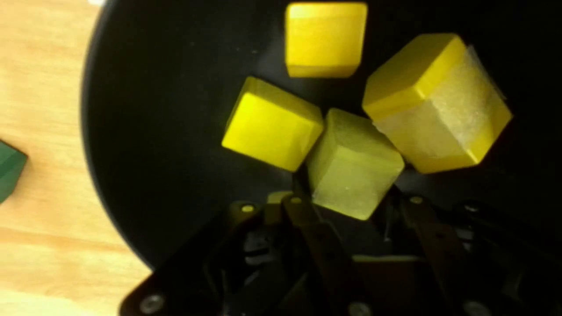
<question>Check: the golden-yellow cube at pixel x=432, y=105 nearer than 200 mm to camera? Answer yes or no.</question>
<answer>yes</answer>
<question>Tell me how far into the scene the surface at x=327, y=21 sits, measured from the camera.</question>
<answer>That's 106 mm.</answer>
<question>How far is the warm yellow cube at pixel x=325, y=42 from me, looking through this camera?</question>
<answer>That's 110 mm.</answer>
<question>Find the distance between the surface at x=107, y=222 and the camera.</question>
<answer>Looks like 208 mm.</answer>
